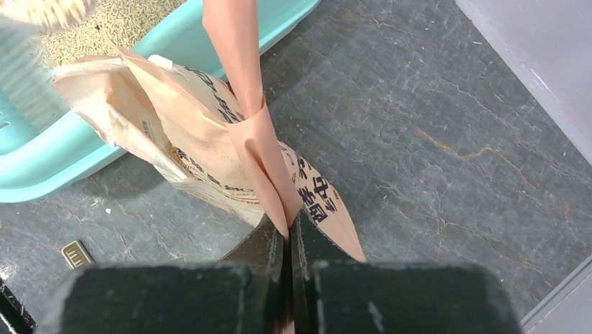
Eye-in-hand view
What distance is there between the box at 74,158 and the spot at pixel 383,181 in mm? Number only.
357

What distance is there between the spot at pixel 355,106 and the spot at pixel 304,24 in mm? Number only.
134

What distance is there between the spot at pixel 190,229 and the spot at pixel 471,252 in mm? Number only.
379

What distance is there between the spot at pixel 489,146 and the spot at pixel 446,253 in mm? Number only.
162

Does the spot at pixel 383,181 fall at a range of less than 170 mm from the camera? (yes/no)
No

Who is nearer to the camera, the box at 74,158 or the spot at pixel 489,146?
box at 74,158

